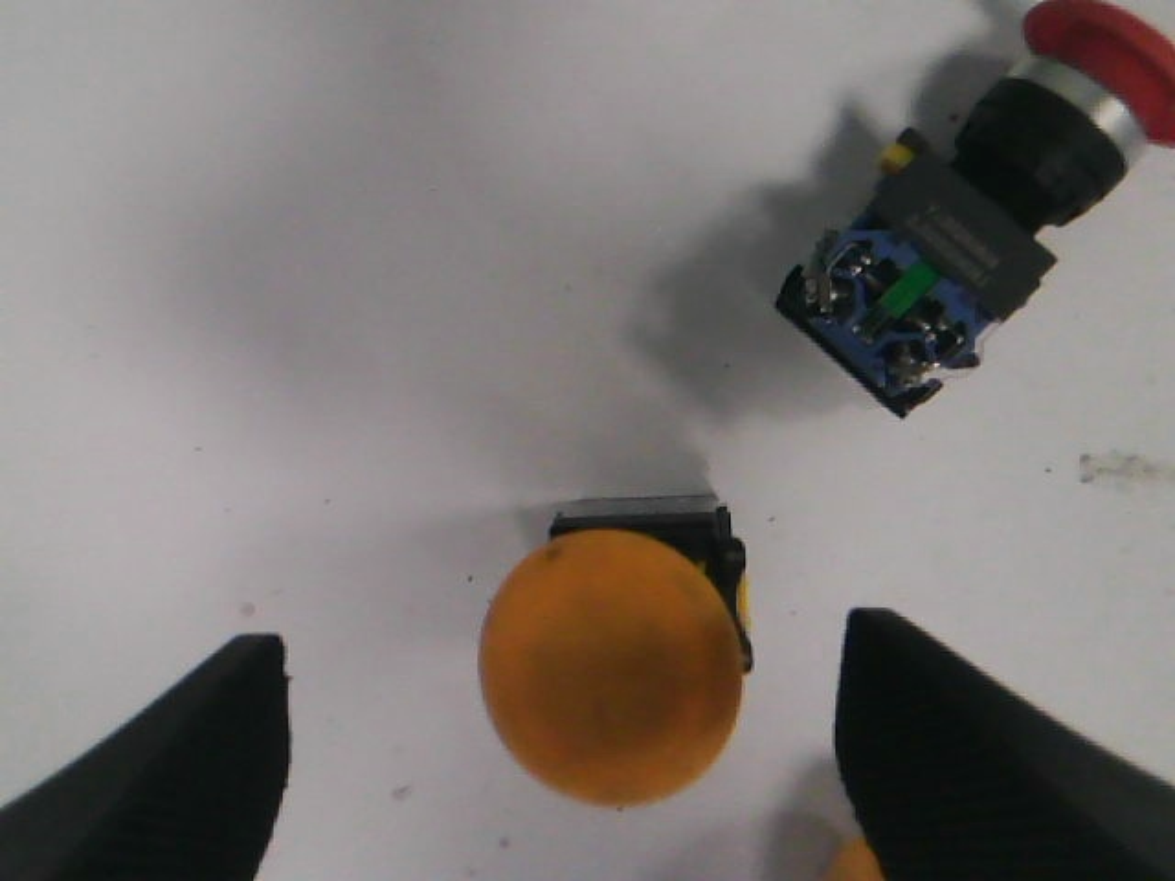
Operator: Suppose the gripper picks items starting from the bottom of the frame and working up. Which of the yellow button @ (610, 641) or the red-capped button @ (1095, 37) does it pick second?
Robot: The red-capped button.
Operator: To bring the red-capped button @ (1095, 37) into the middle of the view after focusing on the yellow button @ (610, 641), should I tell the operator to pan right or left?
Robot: Right.
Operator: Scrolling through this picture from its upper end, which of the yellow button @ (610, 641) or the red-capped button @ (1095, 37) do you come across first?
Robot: The red-capped button.
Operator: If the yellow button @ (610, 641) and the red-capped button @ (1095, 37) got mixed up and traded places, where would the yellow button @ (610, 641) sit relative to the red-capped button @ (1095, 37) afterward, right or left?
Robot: Right.
